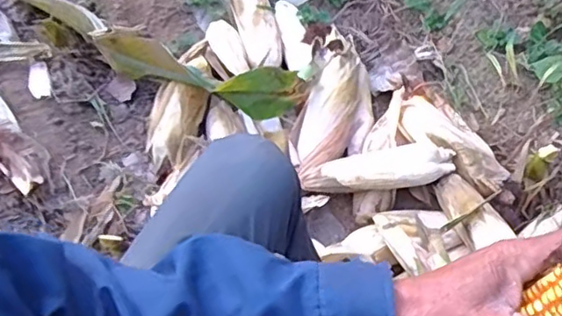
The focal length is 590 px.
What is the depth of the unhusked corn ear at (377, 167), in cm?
97.6
